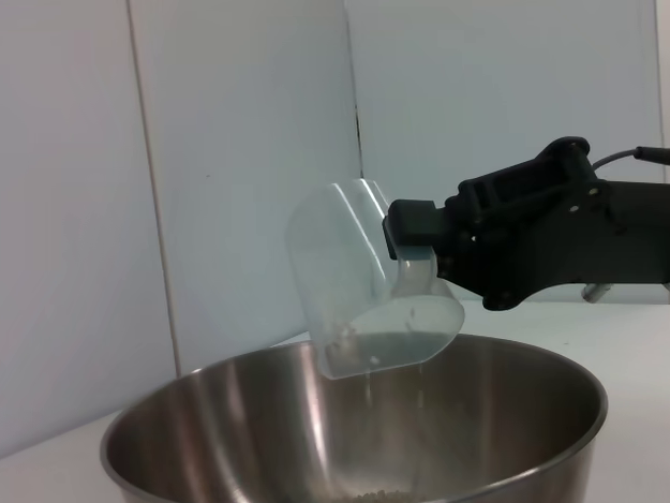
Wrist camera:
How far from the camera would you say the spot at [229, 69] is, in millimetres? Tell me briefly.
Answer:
726 mm, roughly.
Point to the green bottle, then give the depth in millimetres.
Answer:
The camera can't see the green bottle from here.
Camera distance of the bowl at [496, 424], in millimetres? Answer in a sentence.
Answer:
It's 353 mm away.
